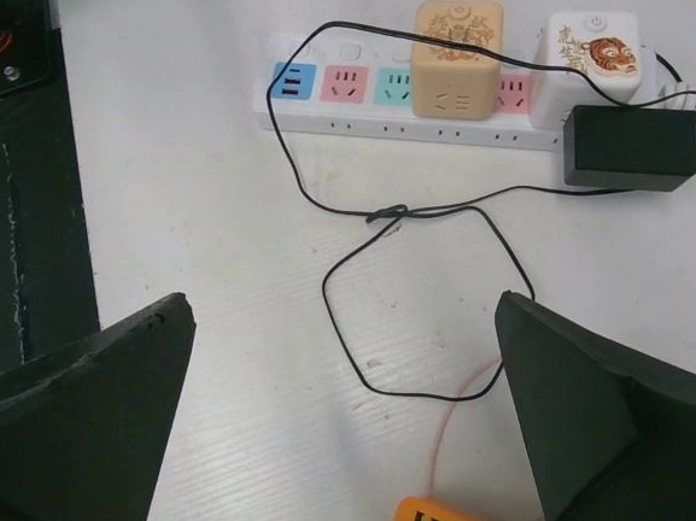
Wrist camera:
Advancing 30 centimetres: do the gripper fingertips stop short of the black adapter? Answer in JSON.
Answer:
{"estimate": false}
Does shifting the gripper rightward move it away from the white cube at column 592, row 44? Answer in JSON.
Answer:
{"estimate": false}
Is the black adapter to the right of the parallel jaws? Answer in JSON.
Answer:
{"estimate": true}
To bring the black adapter over to the white cube at column 592, row 44, does the robot need to move it down or up in the image? Answer in JSON.
Answer:
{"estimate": "up"}
